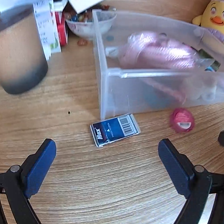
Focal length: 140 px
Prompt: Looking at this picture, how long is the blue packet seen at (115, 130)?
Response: 0.05 m.

